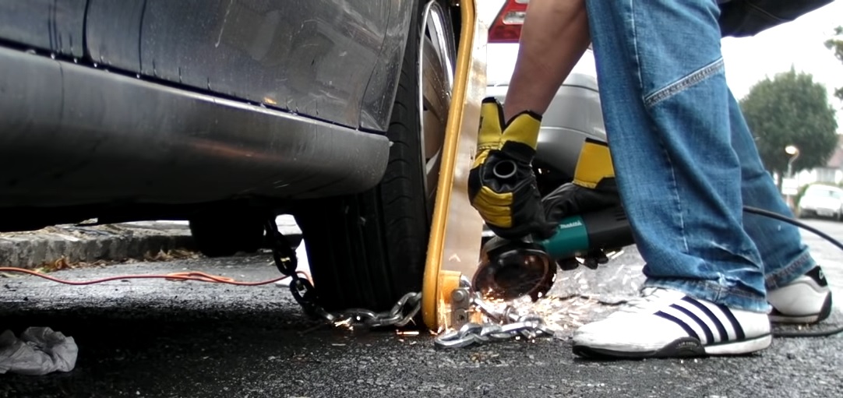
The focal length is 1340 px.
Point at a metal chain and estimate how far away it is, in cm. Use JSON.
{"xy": [405, 308], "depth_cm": 195.0}
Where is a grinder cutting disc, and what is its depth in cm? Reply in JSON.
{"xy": [513, 271], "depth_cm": 212.3}
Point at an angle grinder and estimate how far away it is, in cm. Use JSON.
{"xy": [545, 255], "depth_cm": 210.0}
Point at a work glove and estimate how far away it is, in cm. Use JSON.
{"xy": [506, 174], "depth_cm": 197.6}
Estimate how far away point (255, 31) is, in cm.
139.5
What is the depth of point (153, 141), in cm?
128.7
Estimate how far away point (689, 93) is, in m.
1.749
